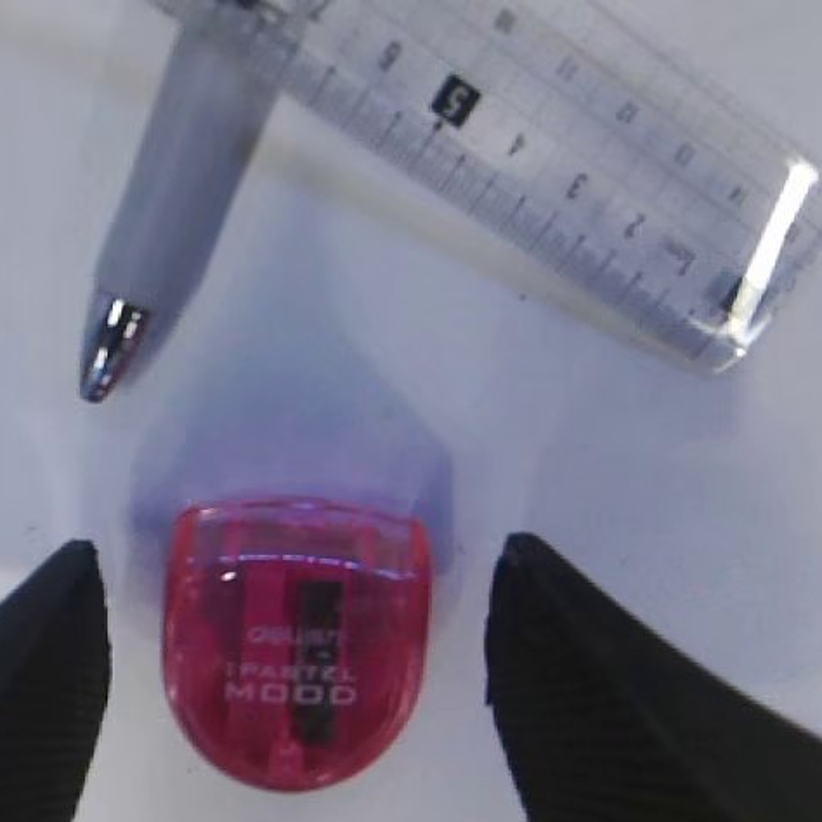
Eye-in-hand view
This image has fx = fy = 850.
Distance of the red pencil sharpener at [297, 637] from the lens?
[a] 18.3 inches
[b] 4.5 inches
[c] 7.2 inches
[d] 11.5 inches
b

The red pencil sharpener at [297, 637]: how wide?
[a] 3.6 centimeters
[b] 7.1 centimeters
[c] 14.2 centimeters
a

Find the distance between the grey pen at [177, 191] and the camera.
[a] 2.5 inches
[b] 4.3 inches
b

